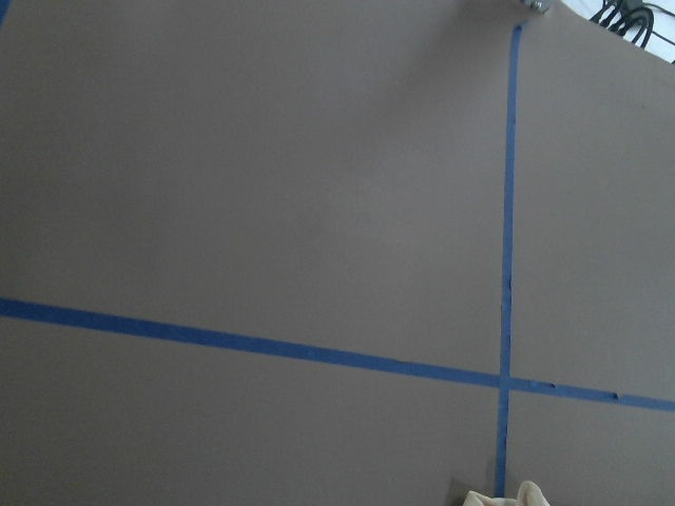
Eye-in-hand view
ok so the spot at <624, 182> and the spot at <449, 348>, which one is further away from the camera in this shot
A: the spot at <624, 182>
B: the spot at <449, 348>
A: the spot at <624, 182>
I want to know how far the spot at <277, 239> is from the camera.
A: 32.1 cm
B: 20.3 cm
A: 32.1 cm
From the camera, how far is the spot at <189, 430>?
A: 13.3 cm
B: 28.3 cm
B: 28.3 cm
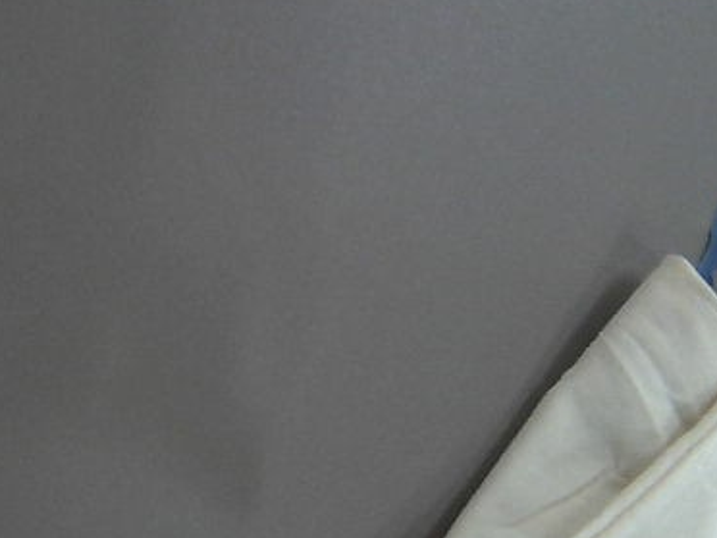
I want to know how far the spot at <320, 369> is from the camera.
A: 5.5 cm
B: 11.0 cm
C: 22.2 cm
C: 22.2 cm
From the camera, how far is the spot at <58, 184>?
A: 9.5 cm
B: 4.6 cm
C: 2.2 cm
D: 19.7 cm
D: 19.7 cm
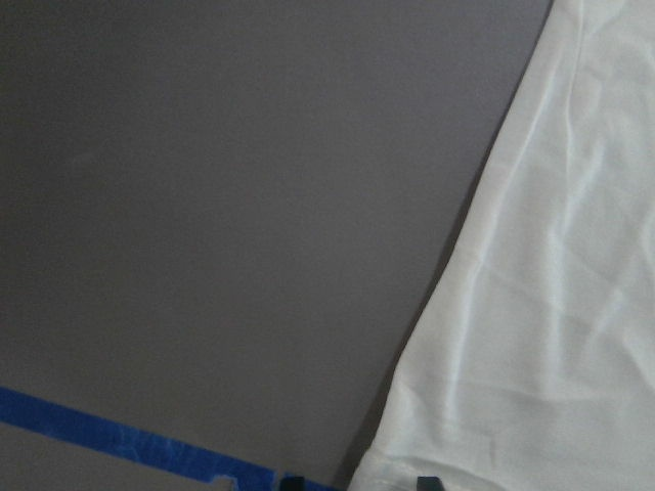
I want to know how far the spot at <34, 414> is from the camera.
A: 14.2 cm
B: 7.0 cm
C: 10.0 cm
A: 14.2 cm
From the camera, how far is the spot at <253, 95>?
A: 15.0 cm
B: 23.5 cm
A: 15.0 cm
